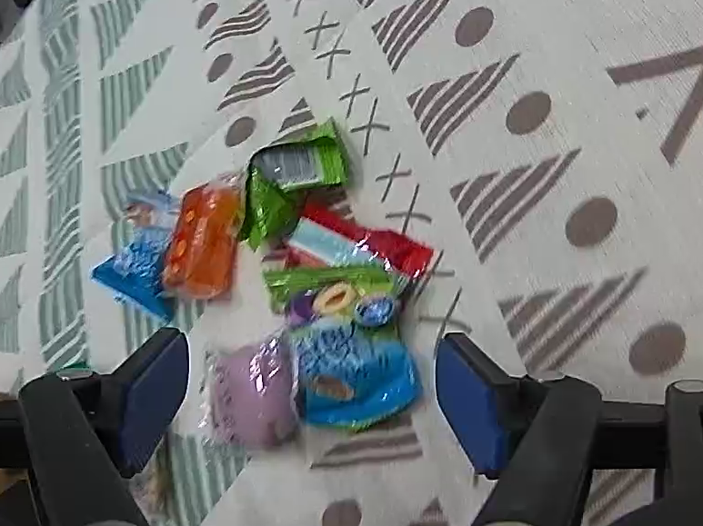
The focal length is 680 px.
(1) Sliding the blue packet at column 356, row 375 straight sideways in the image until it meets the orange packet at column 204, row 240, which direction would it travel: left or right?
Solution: left
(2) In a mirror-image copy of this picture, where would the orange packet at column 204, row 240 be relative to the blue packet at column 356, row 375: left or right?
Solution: right
